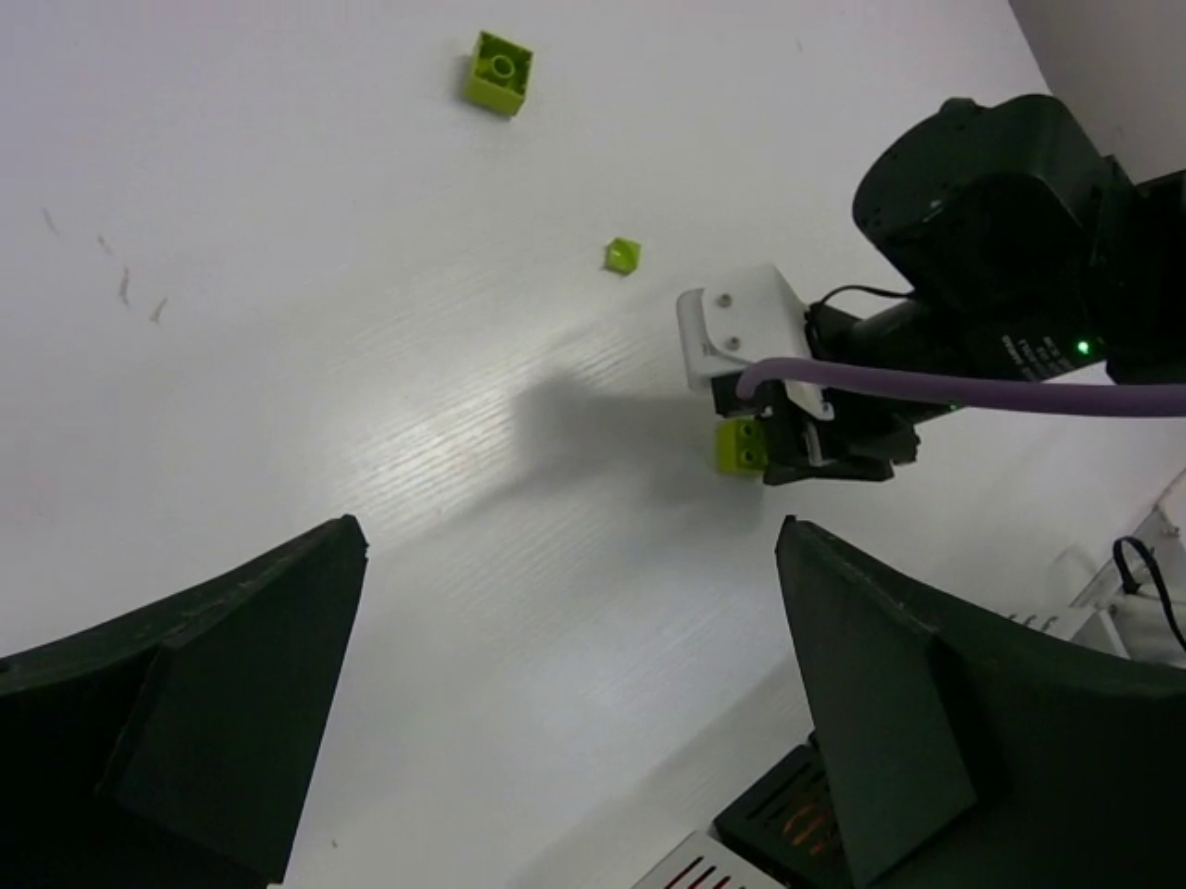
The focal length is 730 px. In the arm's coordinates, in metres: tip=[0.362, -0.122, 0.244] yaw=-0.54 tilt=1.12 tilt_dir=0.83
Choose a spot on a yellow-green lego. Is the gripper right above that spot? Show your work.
Yellow-green lego: at (501, 65)
Where the gripper would land: (403, 574)
Gap right in the image ≈ 0.036 m
Gap up in the image ≈ 0.283 m
Image right, in the arm's axes = (cos(yaw), sin(yaw)) = (cos(-0.54), sin(-0.54)) = (0.858, -0.514)
Image up, in the arm's axes = (-sin(yaw), cos(yaw)) = (0.514, 0.858)
Move = gap right × image right + gap up × image up = 0.036 × (0.858, -0.514) + 0.283 × (0.514, 0.858) = (0.176, 0.224) m
Goal = tip + move = (0.362, -0.122) + (0.176, 0.224) = (0.538, 0.102) m
Distance to move = √(0.176² + 0.224²) = 0.285 m
Lined up (within 0.02 m)? 0.285 ≥ 0.02, so no
